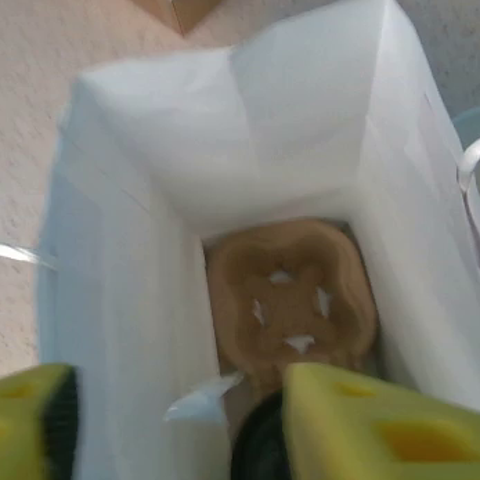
When painting this scene from back to front, would the takeout coffee be painted after the brown moulded cup carrier?
yes
If y increases upward from the bottom of the image, is the y of the takeout coffee minus the y of the brown moulded cup carrier negative or positive?
negative
